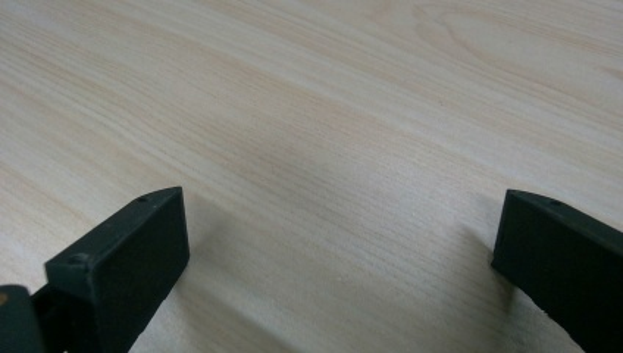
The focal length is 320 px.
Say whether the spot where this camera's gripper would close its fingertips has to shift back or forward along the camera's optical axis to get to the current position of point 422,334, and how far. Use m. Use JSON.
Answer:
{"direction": "back", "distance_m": 0.023}

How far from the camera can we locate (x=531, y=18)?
15.1cm

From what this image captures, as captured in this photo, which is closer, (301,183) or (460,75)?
(301,183)

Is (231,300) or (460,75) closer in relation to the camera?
(231,300)

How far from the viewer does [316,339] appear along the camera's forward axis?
8.9cm

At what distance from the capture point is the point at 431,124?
123 millimetres

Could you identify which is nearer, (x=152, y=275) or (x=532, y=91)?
(x=152, y=275)

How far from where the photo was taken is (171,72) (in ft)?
0.44

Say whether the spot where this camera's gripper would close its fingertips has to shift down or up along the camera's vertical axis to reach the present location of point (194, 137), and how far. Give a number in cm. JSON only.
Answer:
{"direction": "up", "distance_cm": 2.1}

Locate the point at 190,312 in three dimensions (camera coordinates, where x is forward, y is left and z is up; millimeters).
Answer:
(92, 35, -39)

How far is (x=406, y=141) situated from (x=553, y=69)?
0.08m

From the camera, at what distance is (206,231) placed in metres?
0.10

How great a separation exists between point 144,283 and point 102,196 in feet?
0.19

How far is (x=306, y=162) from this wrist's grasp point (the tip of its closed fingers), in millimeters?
16

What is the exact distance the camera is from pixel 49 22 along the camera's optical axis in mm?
148

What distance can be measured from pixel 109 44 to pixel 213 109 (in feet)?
0.21

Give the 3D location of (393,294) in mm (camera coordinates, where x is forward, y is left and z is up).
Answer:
(94, -24, -35)

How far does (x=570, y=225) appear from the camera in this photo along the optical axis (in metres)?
0.07

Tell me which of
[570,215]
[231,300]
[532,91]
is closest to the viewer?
[570,215]

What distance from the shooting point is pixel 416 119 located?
0.407 feet

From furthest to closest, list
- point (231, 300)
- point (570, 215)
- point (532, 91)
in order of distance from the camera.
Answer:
point (532, 91)
point (231, 300)
point (570, 215)

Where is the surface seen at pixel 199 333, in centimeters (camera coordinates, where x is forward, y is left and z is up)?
(9.0, 3.2, -4.4)

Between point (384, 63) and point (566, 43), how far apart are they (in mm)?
84

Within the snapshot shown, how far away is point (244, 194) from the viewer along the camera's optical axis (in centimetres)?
10.9

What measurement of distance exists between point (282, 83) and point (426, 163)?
6.6cm

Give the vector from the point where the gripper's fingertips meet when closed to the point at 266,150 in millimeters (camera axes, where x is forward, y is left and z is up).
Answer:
(5, 25, 16)

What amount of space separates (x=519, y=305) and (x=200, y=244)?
0.10 metres
